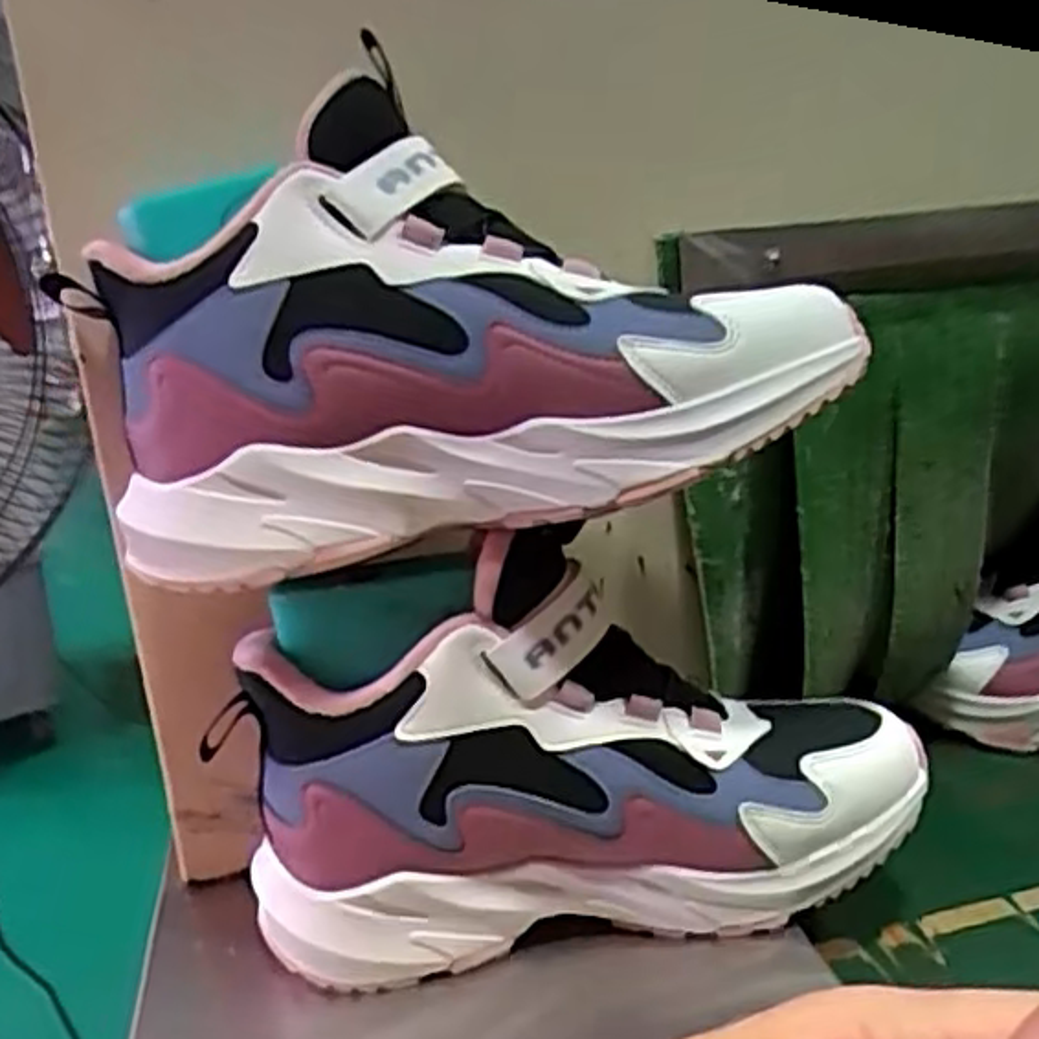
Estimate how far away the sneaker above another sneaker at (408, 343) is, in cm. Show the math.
Edges: (118, 538), (859, 315)
Real size across the view ≈ 25.9 cm
Size in pixels = √((859 − 118)² + (538 − 315)²) = 774 px
Focal length ≈ 1080 px
Depth = focal length × real size / size in pixels = 1080 × 25.9 / 774 = 36.1 cm
